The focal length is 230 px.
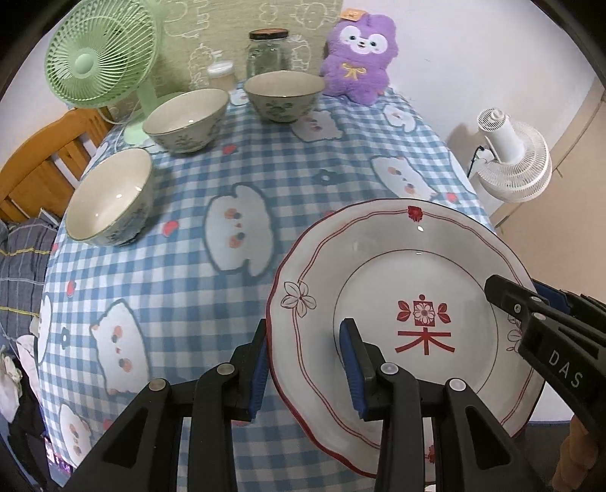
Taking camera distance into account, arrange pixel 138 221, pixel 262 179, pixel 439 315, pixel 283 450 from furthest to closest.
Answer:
pixel 262 179 → pixel 138 221 → pixel 283 450 → pixel 439 315

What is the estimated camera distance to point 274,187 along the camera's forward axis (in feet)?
0.868

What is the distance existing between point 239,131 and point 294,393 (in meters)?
0.358

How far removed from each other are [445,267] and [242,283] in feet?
0.575

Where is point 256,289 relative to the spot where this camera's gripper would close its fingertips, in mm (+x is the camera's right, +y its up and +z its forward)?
(-46, 11, 83)

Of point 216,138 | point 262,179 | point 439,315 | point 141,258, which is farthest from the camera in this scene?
point 216,138

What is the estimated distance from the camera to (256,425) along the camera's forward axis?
0.164 m

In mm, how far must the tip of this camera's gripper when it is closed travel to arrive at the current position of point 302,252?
41

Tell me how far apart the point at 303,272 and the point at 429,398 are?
0.291ft

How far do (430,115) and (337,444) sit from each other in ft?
2.524

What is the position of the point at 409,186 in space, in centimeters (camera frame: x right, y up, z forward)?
(14.1, 10.7, 28.4)

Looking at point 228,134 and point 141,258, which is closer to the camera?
point 141,258

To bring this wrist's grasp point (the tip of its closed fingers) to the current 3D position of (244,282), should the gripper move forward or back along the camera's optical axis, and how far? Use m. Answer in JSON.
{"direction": "forward", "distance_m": 0.085}

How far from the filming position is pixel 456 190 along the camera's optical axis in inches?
11.49

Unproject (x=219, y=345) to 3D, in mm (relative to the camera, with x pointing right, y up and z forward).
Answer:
(-78, -73, 190)

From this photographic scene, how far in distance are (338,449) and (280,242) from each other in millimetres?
194

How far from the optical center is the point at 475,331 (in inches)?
4.59

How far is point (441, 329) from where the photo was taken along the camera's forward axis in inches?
4.89

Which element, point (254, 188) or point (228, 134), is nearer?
point (254, 188)

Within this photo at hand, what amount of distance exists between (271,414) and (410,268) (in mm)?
163

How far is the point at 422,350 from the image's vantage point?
119mm

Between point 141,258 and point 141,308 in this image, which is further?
point 141,258

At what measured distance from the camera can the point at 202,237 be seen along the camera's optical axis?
0.761ft

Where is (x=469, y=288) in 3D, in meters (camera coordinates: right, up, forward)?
(0.115, -0.017, 0.133)

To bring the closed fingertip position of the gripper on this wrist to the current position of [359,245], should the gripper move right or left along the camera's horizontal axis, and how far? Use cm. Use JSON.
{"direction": "right", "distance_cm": 3.5}

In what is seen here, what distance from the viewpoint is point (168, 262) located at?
0.712 feet

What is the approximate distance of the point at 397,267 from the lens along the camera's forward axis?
0.147 meters
